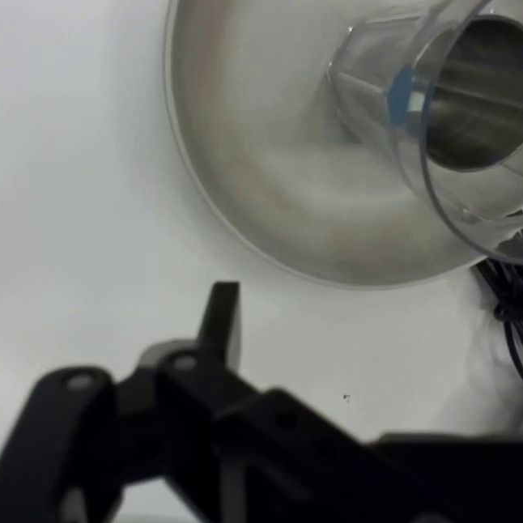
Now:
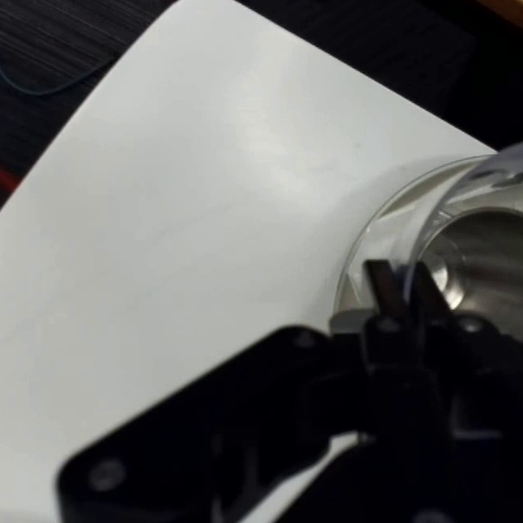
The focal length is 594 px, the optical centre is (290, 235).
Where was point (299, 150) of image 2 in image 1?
out of view
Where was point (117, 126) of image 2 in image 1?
out of view
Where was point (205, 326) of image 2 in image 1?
out of view
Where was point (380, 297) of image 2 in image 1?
on the gripper
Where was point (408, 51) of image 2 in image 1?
out of view
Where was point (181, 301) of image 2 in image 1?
out of view
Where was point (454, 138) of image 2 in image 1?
out of view
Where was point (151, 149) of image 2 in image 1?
out of view
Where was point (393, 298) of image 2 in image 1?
on the gripper
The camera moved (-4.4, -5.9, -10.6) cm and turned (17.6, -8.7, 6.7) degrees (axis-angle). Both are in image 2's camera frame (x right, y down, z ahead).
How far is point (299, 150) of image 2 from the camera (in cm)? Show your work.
In image 1: out of view, so can't triangulate
Estimated depth ≈ 42.2 cm
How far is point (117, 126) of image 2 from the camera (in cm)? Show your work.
In image 1: out of view, so can't triangulate
Estimated depth ≈ 41.3 cm
